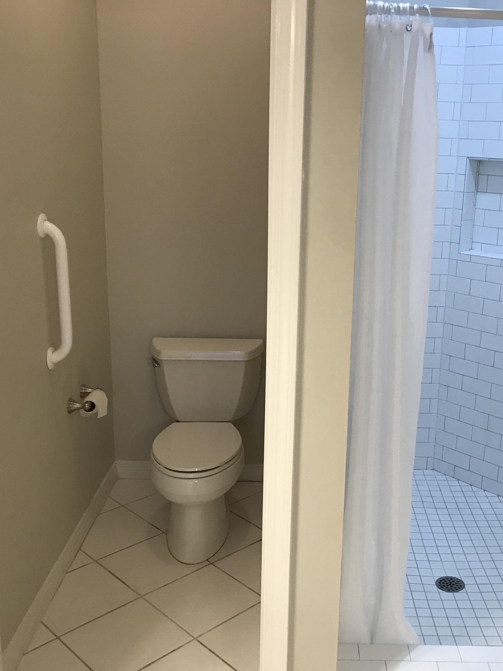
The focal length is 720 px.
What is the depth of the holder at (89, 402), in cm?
279.1
